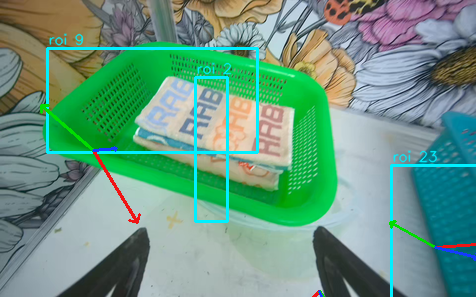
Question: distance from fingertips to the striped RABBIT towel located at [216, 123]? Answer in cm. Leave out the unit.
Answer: 21.3

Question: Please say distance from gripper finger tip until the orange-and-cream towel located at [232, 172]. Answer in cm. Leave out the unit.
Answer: 17.4

